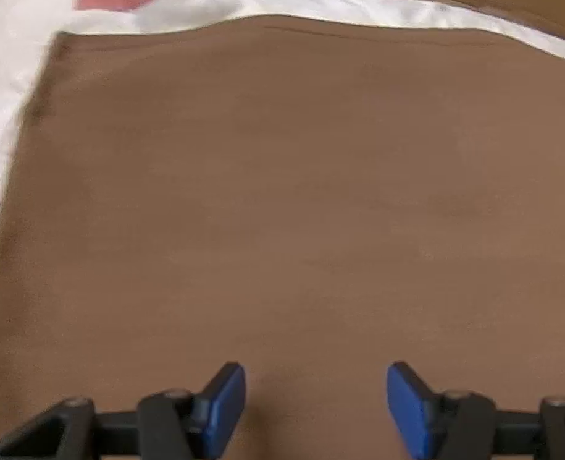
Quick one: the point at (475,47) or the point at (522,290), which is farther out from the camera?
Of the point at (522,290) and the point at (475,47), the more remote from the camera is the point at (475,47).
Figure out whether the point at (130,156) or the point at (547,376) is nearer the camera.
Between the point at (130,156) and the point at (547,376), the nearer to the camera turns out to be the point at (547,376).
How far away does the point at (239,292) sit from the point where this was shot?
In this image, the depth of the point at (239,292) is roughly 19.5 cm.
The point at (475,47) to the point at (130,156), how far?
The real-world distance between the point at (475,47) and the point at (130,156) is approximately 28.6 cm.
The point at (208,49) — depth?
The point at (208,49) appears at a camera distance of 29.5 cm.
How long would a straight line from the point at (547,376) to the point at (239,292) be?
The 3D distance between the point at (547,376) and the point at (239,292) comes to 14.7 cm.
What's the camera's distance to the point at (165,93)?
From the lens, the point at (165,93) is about 27.0 cm away.
If you measured straight from the point at (208,49) to the point at (522,290) with a ruler, what would you get?
distance from the point at (208,49) to the point at (522,290) is roughly 24.7 cm
